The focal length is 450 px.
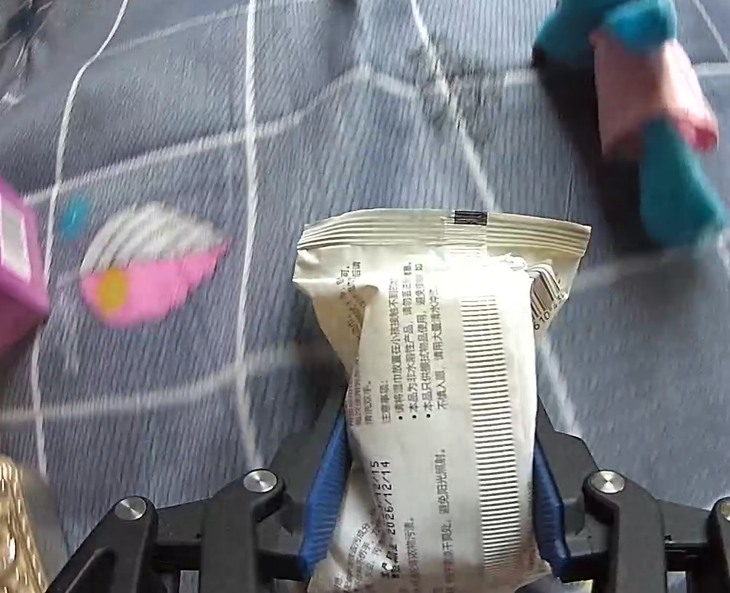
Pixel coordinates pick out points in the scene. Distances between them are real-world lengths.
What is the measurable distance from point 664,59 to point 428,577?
0.184m

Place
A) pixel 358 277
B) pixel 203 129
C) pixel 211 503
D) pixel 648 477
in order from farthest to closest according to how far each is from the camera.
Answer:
pixel 203 129, pixel 648 477, pixel 358 277, pixel 211 503

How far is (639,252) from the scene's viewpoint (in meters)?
0.156

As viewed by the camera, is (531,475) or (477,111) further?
(477,111)

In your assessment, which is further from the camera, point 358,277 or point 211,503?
point 358,277

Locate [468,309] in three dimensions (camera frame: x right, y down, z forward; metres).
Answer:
(0.022, 0.003, 0.092)

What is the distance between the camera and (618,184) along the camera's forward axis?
6.56 inches

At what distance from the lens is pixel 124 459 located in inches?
5.35

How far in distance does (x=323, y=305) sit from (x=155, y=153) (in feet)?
0.426

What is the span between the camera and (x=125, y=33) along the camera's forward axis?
0.738ft

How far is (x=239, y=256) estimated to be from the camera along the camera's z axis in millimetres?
159

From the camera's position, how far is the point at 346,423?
0.321ft

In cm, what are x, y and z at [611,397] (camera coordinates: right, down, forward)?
(8.7, 3.7, 13.8)

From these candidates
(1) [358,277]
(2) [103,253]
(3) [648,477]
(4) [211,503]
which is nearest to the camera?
(4) [211,503]

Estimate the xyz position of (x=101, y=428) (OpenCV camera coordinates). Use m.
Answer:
(-0.099, 0.049, 0.140)

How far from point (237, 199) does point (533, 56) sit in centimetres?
16.1

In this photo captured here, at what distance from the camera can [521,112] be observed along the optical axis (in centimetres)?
18.0

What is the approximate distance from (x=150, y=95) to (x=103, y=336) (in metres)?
0.124

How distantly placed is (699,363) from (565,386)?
0.063 m

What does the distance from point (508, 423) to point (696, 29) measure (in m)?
0.301

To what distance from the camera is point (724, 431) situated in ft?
0.419

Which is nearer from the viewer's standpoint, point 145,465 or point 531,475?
point 531,475

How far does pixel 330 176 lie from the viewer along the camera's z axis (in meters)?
0.159
